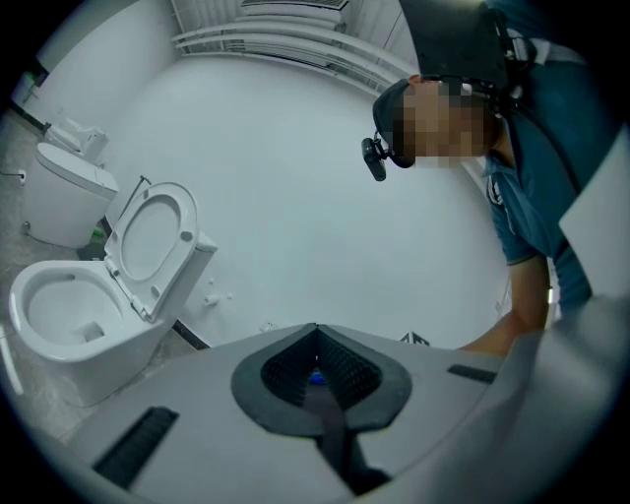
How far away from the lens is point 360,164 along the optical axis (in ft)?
3.093

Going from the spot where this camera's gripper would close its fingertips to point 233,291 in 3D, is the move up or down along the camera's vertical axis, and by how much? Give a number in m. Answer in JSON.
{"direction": "down", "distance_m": 0.180}

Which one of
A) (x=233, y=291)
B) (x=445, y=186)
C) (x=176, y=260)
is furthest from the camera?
(x=445, y=186)

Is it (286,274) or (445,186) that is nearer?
(286,274)

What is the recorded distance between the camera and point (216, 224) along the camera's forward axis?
78.8cm

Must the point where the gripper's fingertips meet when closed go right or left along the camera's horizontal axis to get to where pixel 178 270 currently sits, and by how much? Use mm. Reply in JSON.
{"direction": "left", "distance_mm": 394}

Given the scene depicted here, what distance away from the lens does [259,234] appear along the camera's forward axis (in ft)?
2.665

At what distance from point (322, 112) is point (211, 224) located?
121.4 centimetres

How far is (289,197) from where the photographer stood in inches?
33.68

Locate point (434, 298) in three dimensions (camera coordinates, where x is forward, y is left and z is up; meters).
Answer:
(0.907, -0.890, -0.359)

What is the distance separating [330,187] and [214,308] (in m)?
1.015

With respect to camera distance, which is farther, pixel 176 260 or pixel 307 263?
pixel 307 263

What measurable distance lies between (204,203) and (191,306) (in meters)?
0.643

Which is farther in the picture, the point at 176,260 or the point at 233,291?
the point at 233,291

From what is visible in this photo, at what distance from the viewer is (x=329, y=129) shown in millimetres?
951

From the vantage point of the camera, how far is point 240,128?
870mm

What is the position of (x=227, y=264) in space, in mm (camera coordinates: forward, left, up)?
(776, 495, -78)

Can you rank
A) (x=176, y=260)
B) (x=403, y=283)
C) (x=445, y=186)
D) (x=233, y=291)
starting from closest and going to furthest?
1. (x=176, y=260)
2. (x=233, y=291)
3. (x=403, y=283)
4. (x=445, y=186)

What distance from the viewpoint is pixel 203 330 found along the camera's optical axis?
71.1 centimetres

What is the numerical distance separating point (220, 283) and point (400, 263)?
110.6 centimetres

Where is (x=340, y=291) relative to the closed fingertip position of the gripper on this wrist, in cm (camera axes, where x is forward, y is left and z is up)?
(72.2, -13.6, -18.4)

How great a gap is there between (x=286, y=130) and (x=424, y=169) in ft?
3.840

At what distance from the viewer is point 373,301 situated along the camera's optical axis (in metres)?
0.849

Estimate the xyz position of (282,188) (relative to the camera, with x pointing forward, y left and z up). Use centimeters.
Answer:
(85.6, 20.0, 37.9)

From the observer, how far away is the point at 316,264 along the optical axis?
0.833m

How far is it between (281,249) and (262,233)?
0.141m

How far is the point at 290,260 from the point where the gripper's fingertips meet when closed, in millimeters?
722
